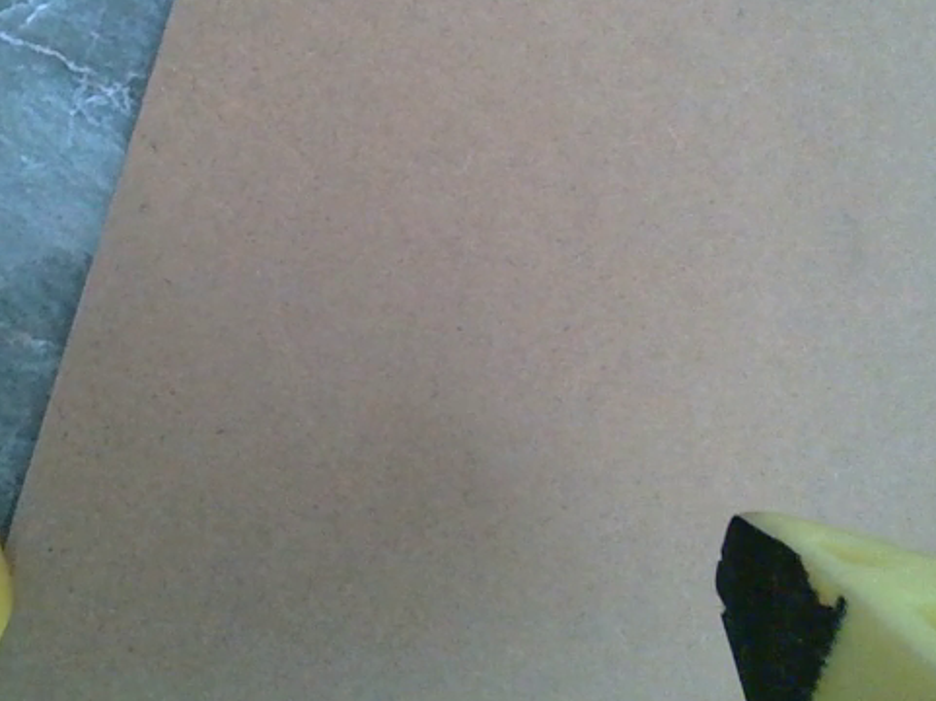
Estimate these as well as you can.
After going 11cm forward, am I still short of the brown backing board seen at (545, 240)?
No.
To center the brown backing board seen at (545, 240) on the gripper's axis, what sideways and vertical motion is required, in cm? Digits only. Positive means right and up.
[2.9, 2.2]
